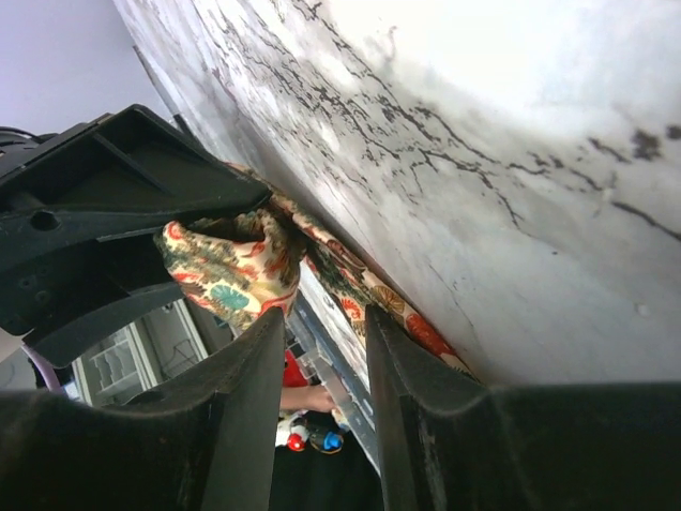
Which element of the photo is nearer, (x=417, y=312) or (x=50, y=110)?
(x=417, y=312)

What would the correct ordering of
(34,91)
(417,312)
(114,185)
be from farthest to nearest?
(34,91) → (114,185) → (417,312)

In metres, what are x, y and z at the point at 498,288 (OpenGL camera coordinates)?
(0.027, -0.006, -0.072)

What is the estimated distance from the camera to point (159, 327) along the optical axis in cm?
261.5

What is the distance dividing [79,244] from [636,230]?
20.9 centimetres

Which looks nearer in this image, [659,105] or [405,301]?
[659,105]

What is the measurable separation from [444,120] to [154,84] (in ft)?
2.536

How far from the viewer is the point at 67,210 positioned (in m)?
0.151

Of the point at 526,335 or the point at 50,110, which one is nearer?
the point at 526,335

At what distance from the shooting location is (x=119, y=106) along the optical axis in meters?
0.745

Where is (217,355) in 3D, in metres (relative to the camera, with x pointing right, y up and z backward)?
(-0.029, -0.023, -0.099)

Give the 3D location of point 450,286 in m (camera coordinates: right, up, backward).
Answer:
(0.023, -0.007, -0.089)

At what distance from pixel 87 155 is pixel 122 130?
1.9cm

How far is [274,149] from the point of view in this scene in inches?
6.68

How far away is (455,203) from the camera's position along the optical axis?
0.070 m

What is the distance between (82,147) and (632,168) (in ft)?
0.628

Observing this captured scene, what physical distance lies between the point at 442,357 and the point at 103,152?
0.528 feet

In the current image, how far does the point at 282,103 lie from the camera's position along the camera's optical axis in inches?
5.04

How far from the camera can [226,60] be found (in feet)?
0.535

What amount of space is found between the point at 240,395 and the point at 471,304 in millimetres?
49

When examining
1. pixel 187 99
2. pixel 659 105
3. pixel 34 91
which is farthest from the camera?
pixel 34 91

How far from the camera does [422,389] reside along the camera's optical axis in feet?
0.247

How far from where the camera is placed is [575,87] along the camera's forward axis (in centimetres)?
4.0
